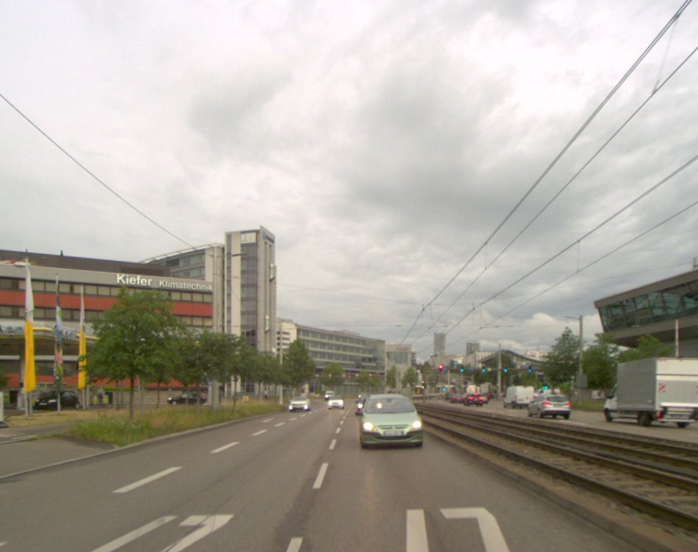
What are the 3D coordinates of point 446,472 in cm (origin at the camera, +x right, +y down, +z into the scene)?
(198, 394, 998)

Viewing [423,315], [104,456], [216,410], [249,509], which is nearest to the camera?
[249,509]

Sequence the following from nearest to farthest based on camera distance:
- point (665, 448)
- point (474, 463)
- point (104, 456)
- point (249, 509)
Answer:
1. point (249, 509)
2. point (474, 463)
3. point (665, 448)
4. point (104, 456)

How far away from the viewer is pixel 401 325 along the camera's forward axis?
1311 inches

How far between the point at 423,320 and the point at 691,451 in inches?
812

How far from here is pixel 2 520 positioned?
6.81m

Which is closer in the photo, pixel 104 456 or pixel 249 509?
pixel 249 509

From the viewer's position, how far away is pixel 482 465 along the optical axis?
33.1 feet

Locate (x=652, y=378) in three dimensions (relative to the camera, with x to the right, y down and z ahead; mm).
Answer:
(14259, 4901, 24361)

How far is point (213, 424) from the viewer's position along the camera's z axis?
25948 mm

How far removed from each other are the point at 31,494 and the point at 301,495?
5.07 metres

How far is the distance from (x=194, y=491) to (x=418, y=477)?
13.9 ft

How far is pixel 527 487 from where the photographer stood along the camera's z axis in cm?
761

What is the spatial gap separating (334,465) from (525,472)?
417cm

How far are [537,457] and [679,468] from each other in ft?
10.4

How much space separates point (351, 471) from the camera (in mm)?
10559

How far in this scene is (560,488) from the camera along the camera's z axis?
818cm

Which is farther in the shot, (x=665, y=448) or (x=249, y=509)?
(x=665, y=448)

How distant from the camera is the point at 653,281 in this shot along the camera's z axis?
232 ft

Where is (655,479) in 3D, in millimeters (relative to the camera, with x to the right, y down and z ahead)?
(5647, 3706, 9102)

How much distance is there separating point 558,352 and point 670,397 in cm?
4868

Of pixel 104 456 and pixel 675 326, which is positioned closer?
pixel 104 456

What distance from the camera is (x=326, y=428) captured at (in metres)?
23.6
